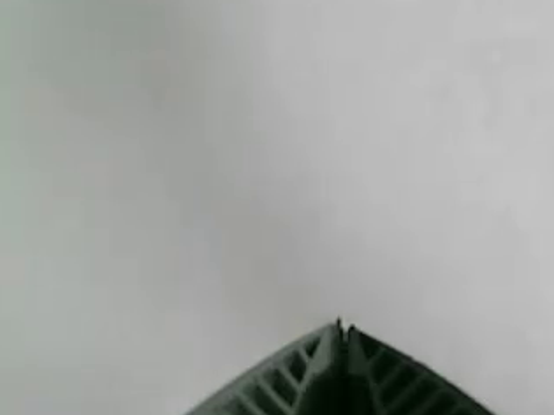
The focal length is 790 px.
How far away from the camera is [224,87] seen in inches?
12.20

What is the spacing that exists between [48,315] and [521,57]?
21.4 cm

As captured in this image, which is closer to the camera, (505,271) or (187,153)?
(505,271)

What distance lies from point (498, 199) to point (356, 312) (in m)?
0.067

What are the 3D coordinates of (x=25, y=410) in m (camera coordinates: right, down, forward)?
(-0.102, 0.083, 0.346)

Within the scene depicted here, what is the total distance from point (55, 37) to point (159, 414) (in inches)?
6.14

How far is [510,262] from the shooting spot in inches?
10.66

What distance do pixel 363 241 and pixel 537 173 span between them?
6.8cm

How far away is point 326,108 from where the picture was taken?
29.5cm

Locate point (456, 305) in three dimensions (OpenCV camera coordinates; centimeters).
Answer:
(6.4, 3.5, 27.8)

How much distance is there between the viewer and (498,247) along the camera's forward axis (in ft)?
0.893

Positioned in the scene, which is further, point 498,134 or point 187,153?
point 187,153

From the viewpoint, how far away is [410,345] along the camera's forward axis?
0.935 feet

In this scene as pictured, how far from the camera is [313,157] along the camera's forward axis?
29.7 cm

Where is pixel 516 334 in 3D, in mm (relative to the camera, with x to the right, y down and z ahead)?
(83, 45, 271)

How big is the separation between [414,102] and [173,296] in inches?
4.76

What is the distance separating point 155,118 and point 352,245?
9.4 centimetres

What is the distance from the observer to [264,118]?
30.4 cm

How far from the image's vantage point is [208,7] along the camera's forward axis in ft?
1.022

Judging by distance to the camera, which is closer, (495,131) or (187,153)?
(495,131)

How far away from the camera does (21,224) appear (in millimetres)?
345
